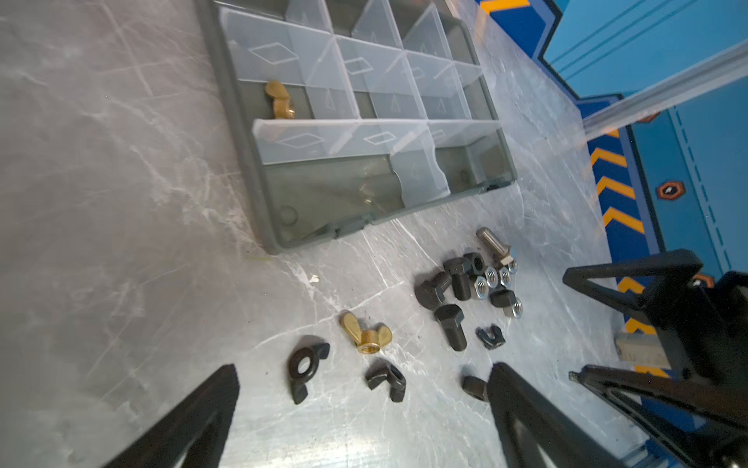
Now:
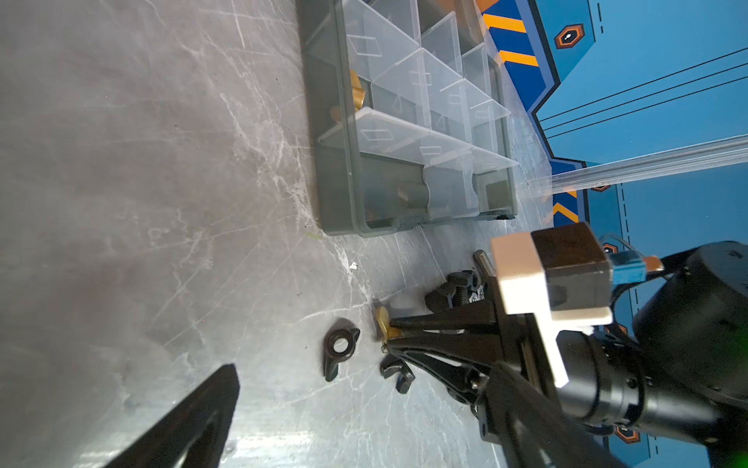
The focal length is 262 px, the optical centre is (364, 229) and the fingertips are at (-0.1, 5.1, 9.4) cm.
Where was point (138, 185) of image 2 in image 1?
[55, 253]
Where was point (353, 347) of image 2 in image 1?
[315, 365]
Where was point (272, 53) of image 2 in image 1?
[183, 91]
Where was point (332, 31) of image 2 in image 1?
[220, 54]
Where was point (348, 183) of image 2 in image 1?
[257, 201]
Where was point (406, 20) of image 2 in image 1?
[316, 11]
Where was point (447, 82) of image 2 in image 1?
[389, 60]
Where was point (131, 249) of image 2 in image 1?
[56, 314]
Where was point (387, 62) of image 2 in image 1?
[308, 61]
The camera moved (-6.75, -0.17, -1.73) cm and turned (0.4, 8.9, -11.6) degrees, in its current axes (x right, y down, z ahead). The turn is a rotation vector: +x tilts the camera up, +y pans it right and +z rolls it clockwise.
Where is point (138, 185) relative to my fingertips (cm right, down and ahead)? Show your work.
Match in image 1: (55, 253)
Lens distortion: small
Without the rotation = (55, 253) rotated by (-0.4, -8.9, 11.6) degrees = (-63, 178)
Disparity in x = -63 - 138 = -201 px
Pixels from centre = -63 - 364 = -427 px
Depth = (focal length * move right - pixels from centre * move ahead) / disparity = (262 * (-6.75) - (-427) * (-1.73)) / (-201) = (-1768.5 - 738.71) / (-201) = -2507.21 / (-201) = 12.5 cm
Right of the camera = (x - centre x) * depth / focal length = (138 - 364) * 12.5 / 262 = -10.8 cm
Down from the camera = (y - centre y) * depth / focal length = (185 - 229) * 12.5 / 262 = -2.1 cm
From the fingertips = (right, down, depth) - fingertips = (-10.8, -2.1, 12.5) - (-0.1, 5.1, 9.4) = (-10.7, -7.2, 3.1) cm
Between the fingers? no
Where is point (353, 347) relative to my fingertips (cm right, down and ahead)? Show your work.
Match in image 1: (315, 365)
Lens distortion: small
Without the rotation = (315, 365) rotated by (-0.4, -8.9, 11.6) degrees = (243, 357)
Disparity in x = 243 - 353 = -110 px
Pixels from centre = 243 - 364 = -121 px
Depth = (focal length * move right - pixels from centre * move ahead) / disparity = (262 * (-6.75) - (-121) * (-1.73)) / (-110) = (-1768.5 - 209.33) / (-110) = -1977.83 / (-110) = 18.0 cm
Right of the camera ≈ -0.8 cm
Down from the camera ≈ 7.6 cm
From the fingertips = (right, down, depth) - fingertips = (-0.8, 7.6, 18.0) - (-0.1, 5.1, 9.4) = (-0.7, 2.5, 8.6) cm
Between the fingers? no
